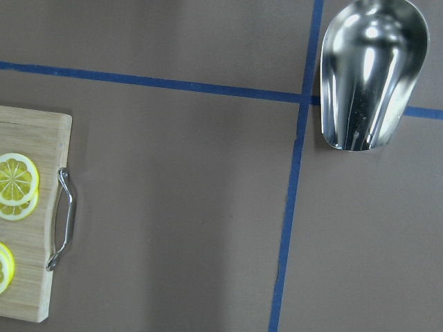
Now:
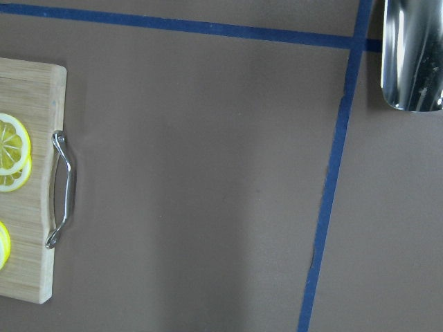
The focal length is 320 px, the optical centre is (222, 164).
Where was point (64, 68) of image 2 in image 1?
[70, 116]
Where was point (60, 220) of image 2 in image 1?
[60, 246]
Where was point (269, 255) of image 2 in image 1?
[241, 271]
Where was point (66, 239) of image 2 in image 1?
[65, 262]
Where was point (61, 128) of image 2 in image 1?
[65, 166]
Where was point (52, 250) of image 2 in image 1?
[52, 272]
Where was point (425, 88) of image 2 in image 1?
[357, 132]
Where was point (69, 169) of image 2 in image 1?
[70, 200]
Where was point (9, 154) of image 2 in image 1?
[19, 188]
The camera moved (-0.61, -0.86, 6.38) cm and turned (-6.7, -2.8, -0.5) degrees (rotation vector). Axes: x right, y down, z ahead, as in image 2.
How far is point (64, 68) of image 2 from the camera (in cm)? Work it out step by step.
Same point in image 1: (70, 116)
Lens distortion: small
With the camera's turn undone = (70, 116) rotated by (6.7, 2.8, 0.5) degrees = (86, 77)
Disparity in x = 86 − 64 = 22 px
Pixels from centre = 86 − 222 = -136 px
Depth = (focal length × move right − pixels from centre × move ahead) / disparity = (320 × (-0.61) − (-136) × 6.38) / 22 = (-195.2 − (-867.68)) / 22 = 672.48 / 22 = 30.6 cm
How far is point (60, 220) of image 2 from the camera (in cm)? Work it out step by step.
Same point in image 1: (60, 246)
Lens distortion: small
With the camera's turn undone = (60, 246) rotated by (6.7, 2.8, 0.5) degrees = (82, 204)
Disparity in x = 82 − 60 = 22 px
Pixels from centre = 82 − 222 = -140 px
Depth = (focal length × move right − pixels from centre × move ahead) / disparity = (320 × (-0.61) − (-140) × 6.38) / 22 = (-195.2 − (-893.2)) / 22 = 698 / 22 = 31.7 cm
